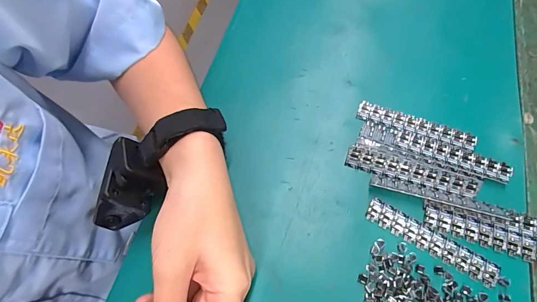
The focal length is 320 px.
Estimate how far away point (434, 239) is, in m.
0.254
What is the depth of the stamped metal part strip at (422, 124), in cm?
29.8
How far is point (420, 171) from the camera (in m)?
0.270
